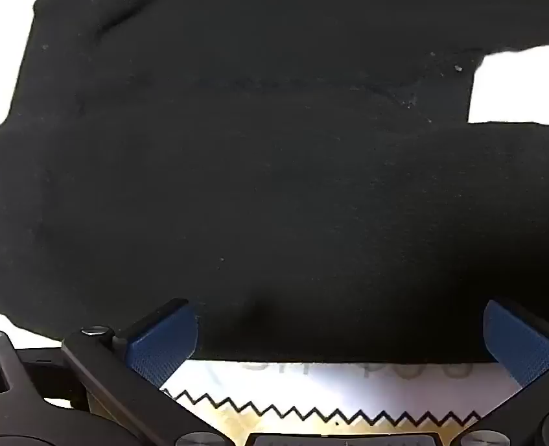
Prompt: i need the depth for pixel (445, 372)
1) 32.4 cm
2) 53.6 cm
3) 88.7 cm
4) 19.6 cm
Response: 4)

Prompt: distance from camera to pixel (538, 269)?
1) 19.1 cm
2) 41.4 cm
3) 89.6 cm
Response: 1)

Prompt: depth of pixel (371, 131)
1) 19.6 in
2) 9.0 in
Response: 2)

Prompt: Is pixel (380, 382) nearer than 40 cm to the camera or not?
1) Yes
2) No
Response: 1)

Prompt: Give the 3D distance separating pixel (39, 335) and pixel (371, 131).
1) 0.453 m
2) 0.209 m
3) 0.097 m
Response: 2)

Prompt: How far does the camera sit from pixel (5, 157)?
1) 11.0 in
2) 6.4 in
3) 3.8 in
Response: 1)

